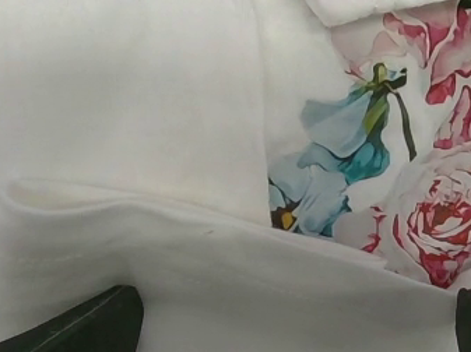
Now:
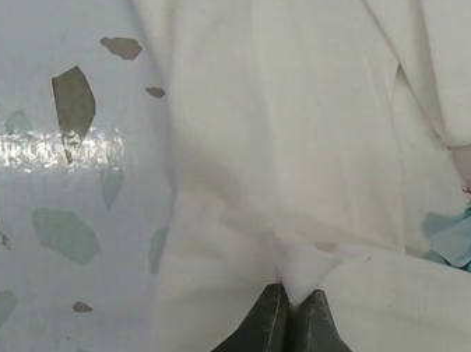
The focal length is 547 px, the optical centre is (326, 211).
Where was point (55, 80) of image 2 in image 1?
out of view
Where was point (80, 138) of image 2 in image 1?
out of view
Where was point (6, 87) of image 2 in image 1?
out of view
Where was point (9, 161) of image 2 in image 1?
out of view
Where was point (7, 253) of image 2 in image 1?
out of view
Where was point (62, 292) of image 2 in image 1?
out of view
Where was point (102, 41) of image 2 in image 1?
out of view
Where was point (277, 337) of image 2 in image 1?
on the gripper
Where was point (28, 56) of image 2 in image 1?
out of view
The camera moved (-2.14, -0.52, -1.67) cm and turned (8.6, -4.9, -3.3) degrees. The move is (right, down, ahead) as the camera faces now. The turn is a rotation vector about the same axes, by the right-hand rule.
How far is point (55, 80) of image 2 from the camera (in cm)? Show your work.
Match in image 1: out of view, so can't triangulate
Depth by eye: about 15.4 cm
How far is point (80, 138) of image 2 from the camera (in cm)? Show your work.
Match in image 1: out of view, so can't triangulate
Depth by eye: about 15.6 cm
